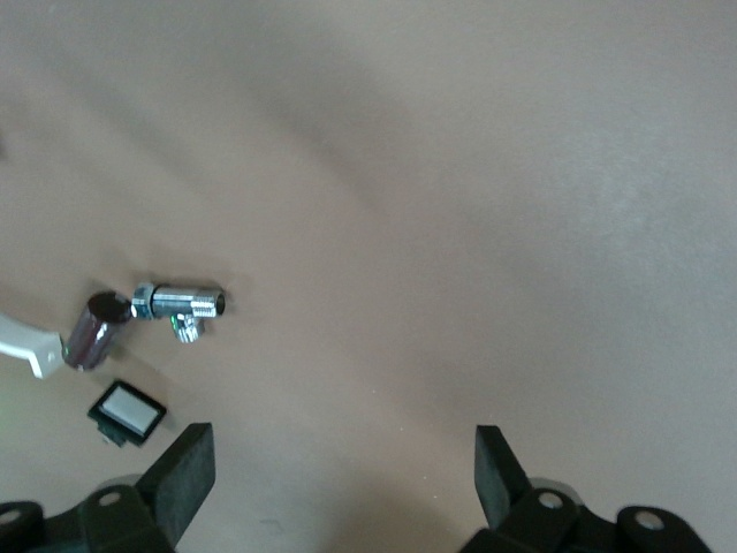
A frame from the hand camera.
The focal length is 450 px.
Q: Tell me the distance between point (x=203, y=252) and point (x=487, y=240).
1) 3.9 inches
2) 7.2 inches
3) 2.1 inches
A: 2
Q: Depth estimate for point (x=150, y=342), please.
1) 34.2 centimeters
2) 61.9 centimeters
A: 1
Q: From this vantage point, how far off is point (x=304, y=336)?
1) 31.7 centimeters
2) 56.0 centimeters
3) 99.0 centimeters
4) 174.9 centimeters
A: 1
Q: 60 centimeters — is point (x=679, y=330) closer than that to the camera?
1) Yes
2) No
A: 1
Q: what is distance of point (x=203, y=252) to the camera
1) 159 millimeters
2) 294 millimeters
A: 2
